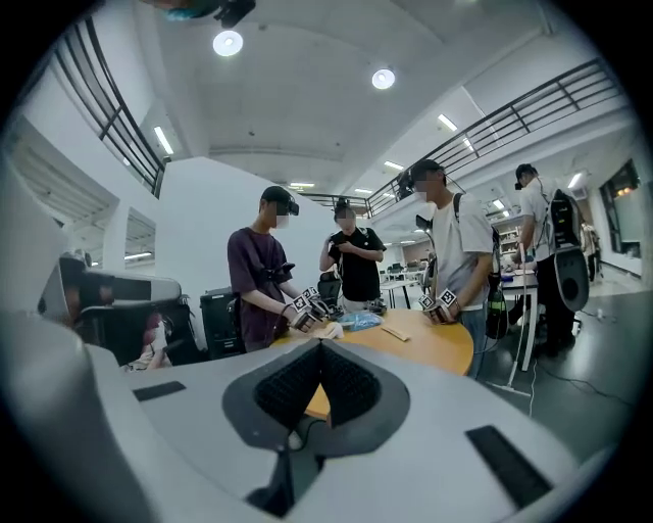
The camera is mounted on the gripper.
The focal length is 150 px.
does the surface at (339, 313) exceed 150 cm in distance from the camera No.
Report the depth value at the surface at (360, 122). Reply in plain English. 328 cm.
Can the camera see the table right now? Yes.
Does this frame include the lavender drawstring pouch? No.
